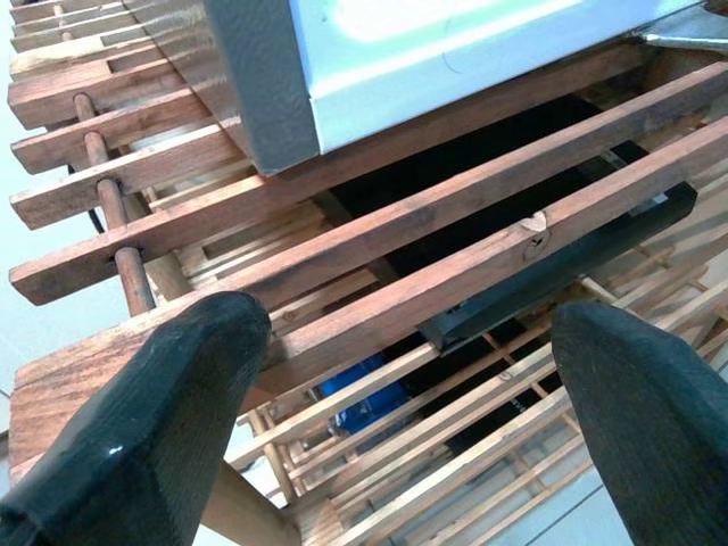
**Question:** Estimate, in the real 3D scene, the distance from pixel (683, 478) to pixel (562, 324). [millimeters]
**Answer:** They're about 38mm apart.

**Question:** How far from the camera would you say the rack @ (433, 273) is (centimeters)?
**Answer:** Around 12.9cm.

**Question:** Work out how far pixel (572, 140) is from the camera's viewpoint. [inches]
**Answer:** Its depth is about 7.0in.

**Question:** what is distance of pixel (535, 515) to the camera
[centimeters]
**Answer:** Approximately 63.8cm.

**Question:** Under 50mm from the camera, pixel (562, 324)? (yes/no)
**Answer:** no

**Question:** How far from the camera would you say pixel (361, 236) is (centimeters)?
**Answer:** Looks like 15.0cm.

